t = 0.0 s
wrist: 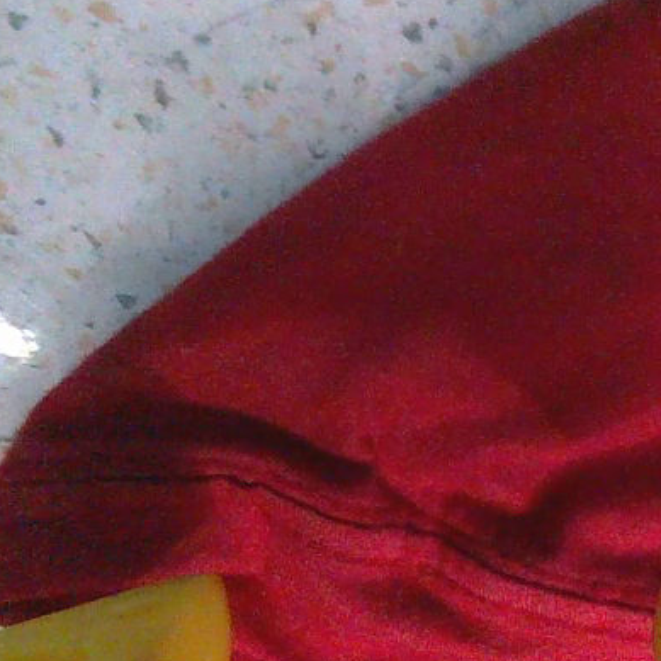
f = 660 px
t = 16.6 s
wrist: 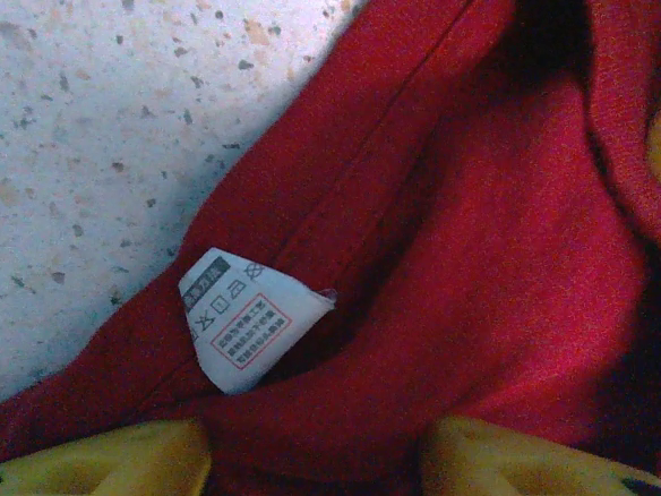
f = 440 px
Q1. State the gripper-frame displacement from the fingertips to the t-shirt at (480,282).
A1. right: 3.5 centimeters, up: 3.1 centimeters, forward: 1.0 centimeters

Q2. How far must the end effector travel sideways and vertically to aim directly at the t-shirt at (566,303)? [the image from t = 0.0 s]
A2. right: 2.0 centimeters, up: 3.4 centimeters

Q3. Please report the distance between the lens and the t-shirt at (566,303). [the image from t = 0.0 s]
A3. 10.7 centimeters

